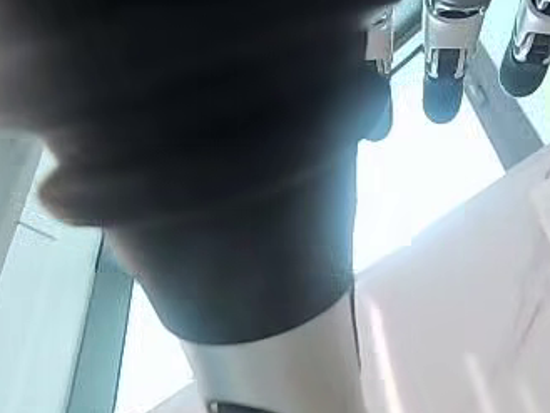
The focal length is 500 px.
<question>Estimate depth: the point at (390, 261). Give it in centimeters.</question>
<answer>95.5 cm</answer>
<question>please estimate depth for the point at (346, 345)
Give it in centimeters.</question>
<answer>6.8 cm</answer>
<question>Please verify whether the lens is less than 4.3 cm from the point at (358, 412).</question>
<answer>Nope</answer>
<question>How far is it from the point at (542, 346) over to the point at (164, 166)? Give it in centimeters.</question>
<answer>75.3 cm</answer>
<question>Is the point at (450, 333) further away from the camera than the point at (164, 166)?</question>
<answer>Yep</answer>
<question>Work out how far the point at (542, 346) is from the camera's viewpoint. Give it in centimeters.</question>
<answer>66.5 cm</answer>
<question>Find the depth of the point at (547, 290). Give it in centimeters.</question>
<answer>69.6 cm</answer>
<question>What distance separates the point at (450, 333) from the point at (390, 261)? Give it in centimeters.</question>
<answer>20.7 cm</answer>
